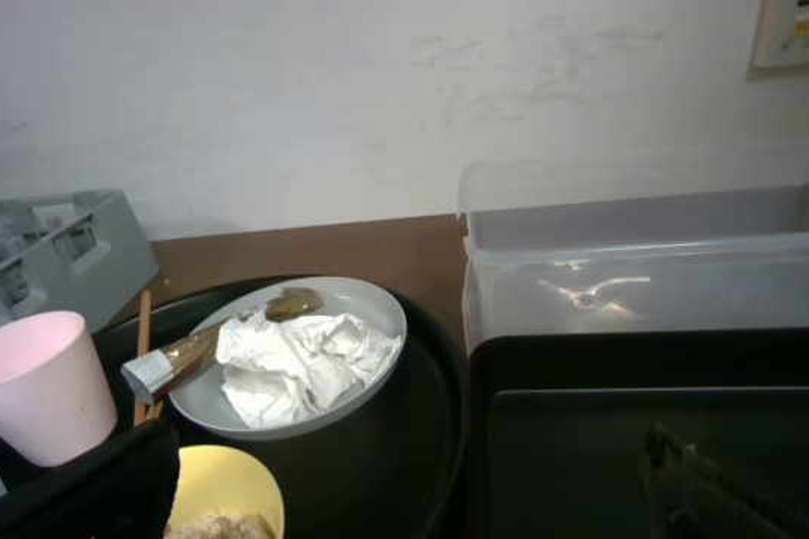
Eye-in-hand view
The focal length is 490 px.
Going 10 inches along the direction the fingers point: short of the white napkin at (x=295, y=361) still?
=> No.
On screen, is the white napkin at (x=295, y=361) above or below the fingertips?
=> The white napkin at (x=295, y=361) appears above the fingertips in the image.
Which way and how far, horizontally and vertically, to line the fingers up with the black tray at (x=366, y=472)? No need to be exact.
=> Centering the claw on the black tray at (x=366, y=472) means moving it 1 inch left and 6 inches down.
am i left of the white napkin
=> No.
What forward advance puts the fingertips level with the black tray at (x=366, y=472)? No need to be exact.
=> The along-axis distance from the fingertips to the black tray at (x=366, y=472) works out to 6 inches.
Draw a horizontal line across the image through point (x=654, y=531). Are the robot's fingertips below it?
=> No.
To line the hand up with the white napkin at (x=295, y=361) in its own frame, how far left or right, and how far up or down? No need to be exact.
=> Aligning the claw with the white napkin at (x=295, y=361) in the gripper's frame takes 3 inches left and 5 inches down.
